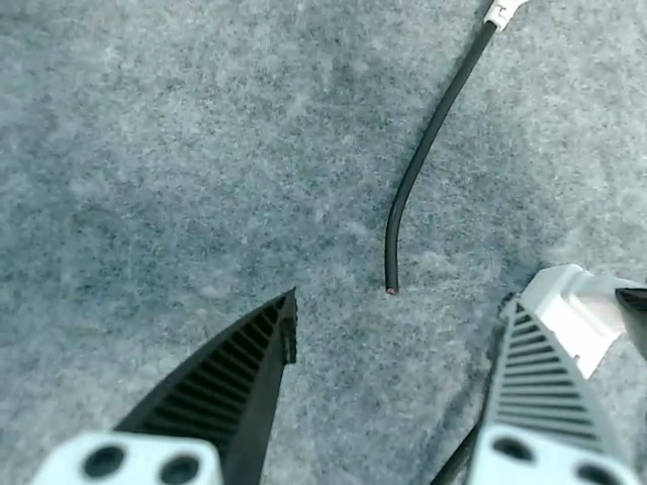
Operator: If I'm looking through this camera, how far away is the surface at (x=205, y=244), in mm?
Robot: 228
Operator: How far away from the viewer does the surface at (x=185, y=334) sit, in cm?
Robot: 21.6
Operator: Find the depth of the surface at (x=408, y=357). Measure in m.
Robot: 0.183
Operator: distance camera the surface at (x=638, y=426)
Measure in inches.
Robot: 5.9
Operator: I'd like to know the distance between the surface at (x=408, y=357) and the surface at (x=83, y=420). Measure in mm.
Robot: 154
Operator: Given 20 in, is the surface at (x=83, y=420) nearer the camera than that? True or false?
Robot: True
